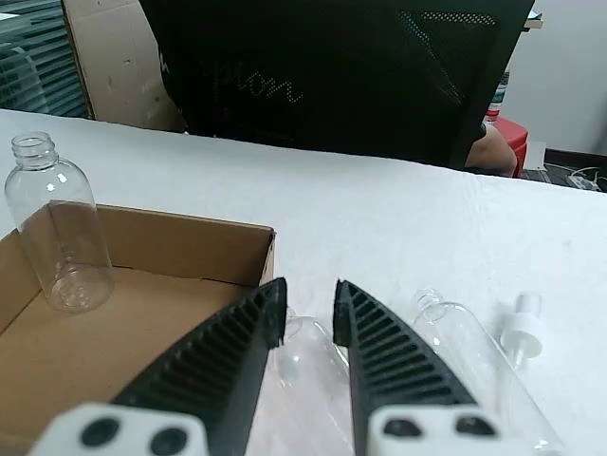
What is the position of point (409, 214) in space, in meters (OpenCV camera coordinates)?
(0.089, -0.013, 0.392)

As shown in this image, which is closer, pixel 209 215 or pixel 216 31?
pixel 209 215

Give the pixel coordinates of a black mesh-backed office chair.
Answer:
(332, 76)

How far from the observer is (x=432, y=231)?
374 mm

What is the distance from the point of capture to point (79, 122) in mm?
487

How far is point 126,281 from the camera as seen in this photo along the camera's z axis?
290 millimetres

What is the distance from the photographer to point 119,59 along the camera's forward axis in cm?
130.4

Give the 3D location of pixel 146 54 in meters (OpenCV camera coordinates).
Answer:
(-0.551, -0.577, 1.430)

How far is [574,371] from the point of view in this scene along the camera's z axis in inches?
10.49

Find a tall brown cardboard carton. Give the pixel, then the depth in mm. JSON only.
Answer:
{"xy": [110, 67], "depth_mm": 1272}

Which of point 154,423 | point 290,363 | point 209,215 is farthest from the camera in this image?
point 209,215

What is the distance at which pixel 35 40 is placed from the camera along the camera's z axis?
3.344ft

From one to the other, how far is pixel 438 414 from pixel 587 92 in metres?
2.62

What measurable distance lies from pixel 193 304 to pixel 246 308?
0.17 metres

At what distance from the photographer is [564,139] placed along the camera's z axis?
235.1 centimetres

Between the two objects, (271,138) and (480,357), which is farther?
(271,138)

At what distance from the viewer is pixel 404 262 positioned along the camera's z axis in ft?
1.11

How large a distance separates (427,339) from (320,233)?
126mm
